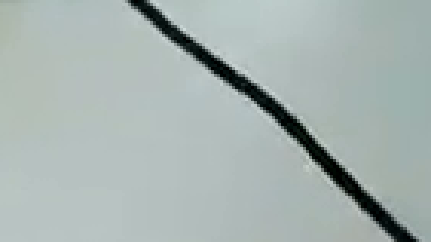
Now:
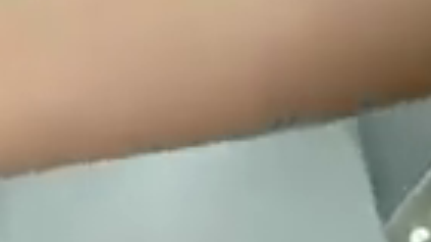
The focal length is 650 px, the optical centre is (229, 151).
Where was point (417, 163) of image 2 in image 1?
out of view
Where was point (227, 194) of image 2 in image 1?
out of view
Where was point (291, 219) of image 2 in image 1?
out of view
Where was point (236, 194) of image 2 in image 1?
out of view
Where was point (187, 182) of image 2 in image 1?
out of view
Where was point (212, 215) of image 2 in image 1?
out of view
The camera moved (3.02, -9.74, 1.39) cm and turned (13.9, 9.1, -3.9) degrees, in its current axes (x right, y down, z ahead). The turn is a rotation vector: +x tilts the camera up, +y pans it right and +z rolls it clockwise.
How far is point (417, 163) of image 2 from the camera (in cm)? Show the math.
Same point in image 1: out of view, so can't triangulate
Estimated depth ~ 78.5 cm
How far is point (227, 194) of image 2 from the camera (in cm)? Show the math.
Same point in image 1: out of view, so can't triangulate
Estimated depth ~ 65.5 cm
